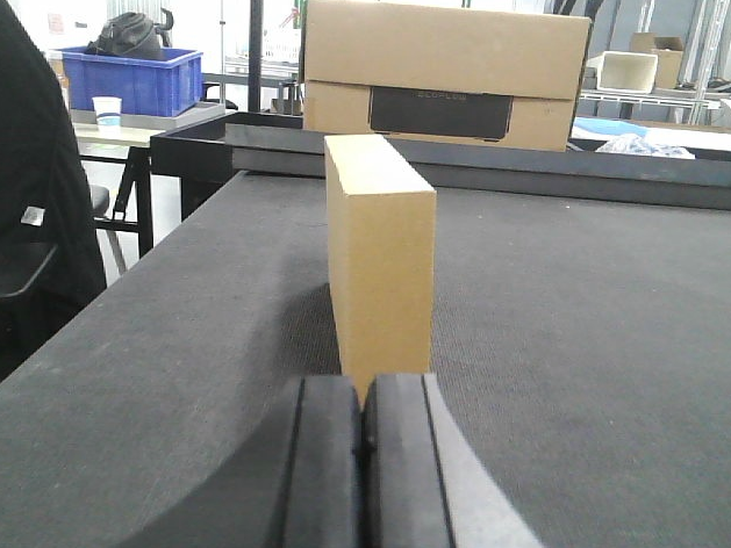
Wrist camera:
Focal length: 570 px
Q: depth of the point at [78, 279]
1: 0.47 meters
2: 1.02 meters
3: 4.87 meters
4: 2.23 meters
A: 2
Q: depth from camera for the point at [472, 492]
1: 0.01 meters
2: 0.04 meters
3: 0.08 meters
4: 0.02 meters
A: 3
Q: Is it the case that the point at [531, 357] is closer to the camera than the point at [34, 161]?
1: No
2: Yes
A: 2
Q: What distance separates the point at [710, 437] from the camera?
1: 0.40 meters
2: 0.57 meters
A: 1
